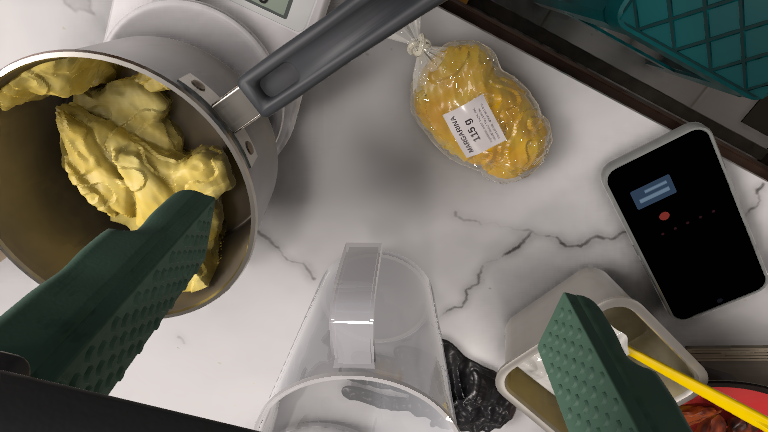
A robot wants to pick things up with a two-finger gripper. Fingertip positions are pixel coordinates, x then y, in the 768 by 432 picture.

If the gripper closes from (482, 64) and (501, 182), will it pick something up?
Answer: No

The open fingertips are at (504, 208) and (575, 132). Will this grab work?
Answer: No

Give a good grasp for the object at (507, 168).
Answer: [[436, 158], [528, 71]]

